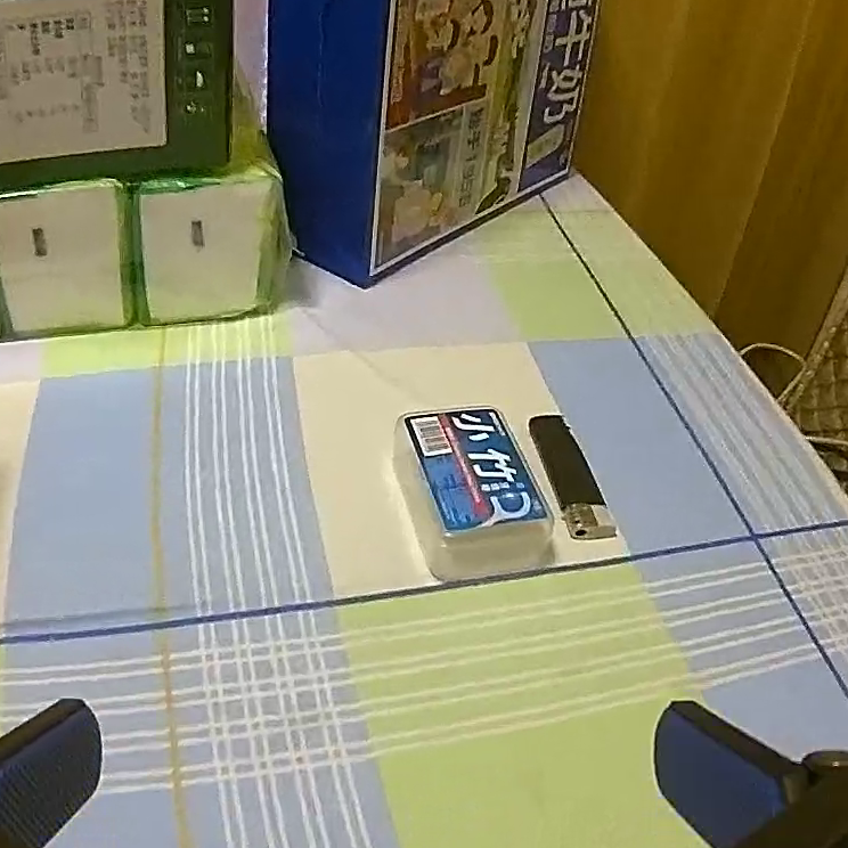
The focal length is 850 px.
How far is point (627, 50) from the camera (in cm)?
67.6
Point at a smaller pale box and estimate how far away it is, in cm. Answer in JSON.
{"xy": [469, 484], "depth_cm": 38.4}
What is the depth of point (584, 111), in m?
0.713
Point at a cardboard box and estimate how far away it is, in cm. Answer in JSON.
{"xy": [431, 47], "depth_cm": 46.1}
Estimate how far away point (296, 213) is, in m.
0.542
